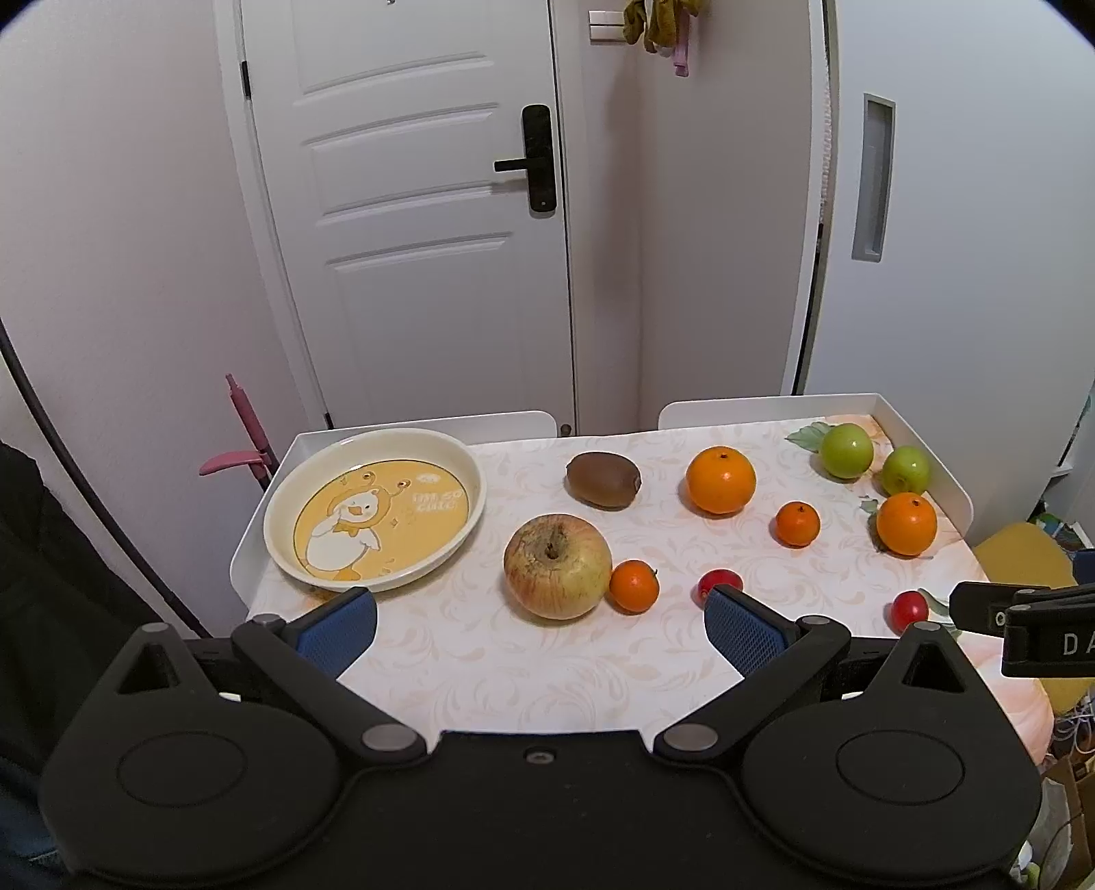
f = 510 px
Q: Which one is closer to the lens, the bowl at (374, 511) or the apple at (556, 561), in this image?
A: apple
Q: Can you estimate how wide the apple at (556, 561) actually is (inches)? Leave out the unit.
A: 3.0
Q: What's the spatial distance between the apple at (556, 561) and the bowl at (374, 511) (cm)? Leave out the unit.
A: 20.1
